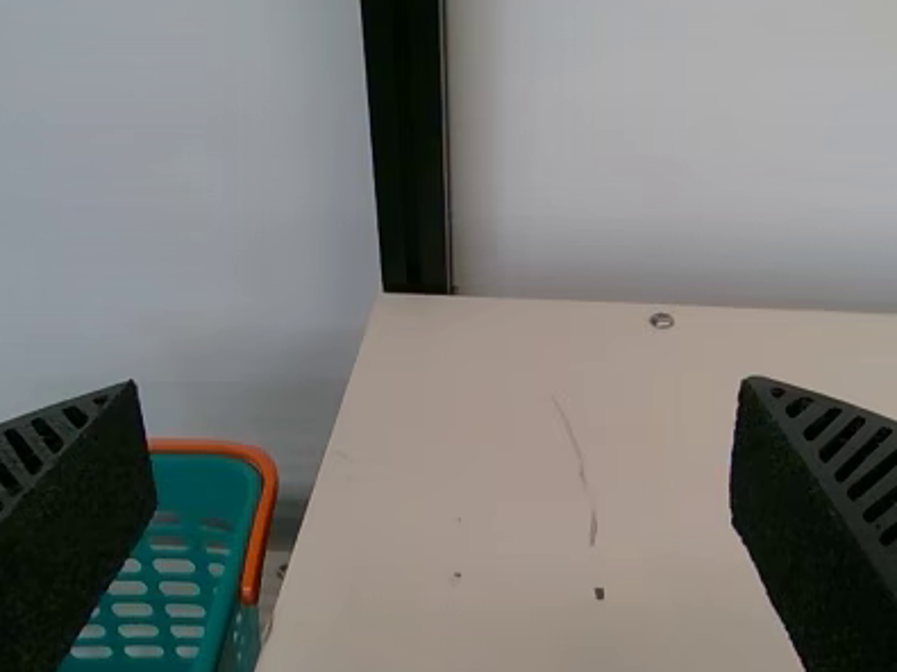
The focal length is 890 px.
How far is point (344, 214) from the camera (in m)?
0.548
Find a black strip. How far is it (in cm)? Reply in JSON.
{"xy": [414, 107], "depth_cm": 47.4}
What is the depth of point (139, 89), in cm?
50.7
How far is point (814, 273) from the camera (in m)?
0.565
